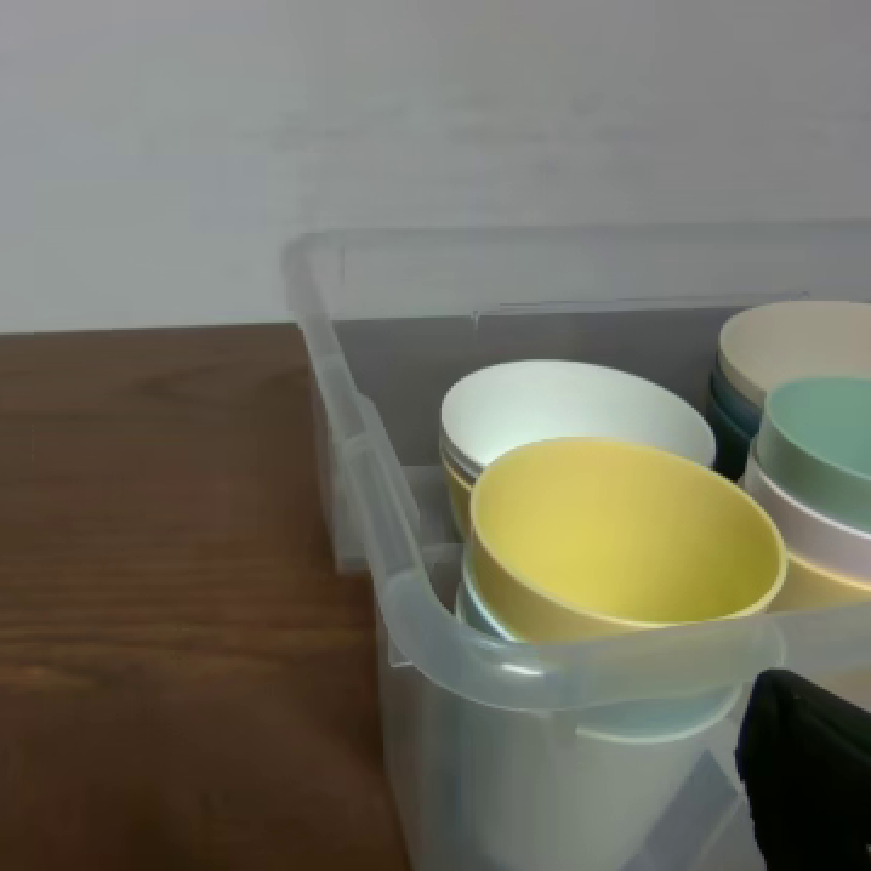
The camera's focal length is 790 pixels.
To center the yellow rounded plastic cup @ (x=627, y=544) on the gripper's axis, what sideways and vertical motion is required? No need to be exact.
8 cm to the right, 5 cm down
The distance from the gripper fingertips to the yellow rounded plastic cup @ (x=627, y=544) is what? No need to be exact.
15 cm
